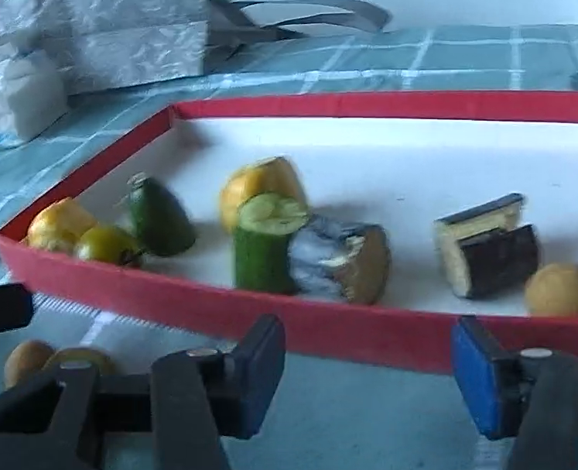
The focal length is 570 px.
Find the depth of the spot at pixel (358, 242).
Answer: 22.2 cm
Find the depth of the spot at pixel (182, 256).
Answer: 29.6 cm
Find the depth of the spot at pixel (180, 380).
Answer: 8.8 cm
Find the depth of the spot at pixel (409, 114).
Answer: 34.5 cm
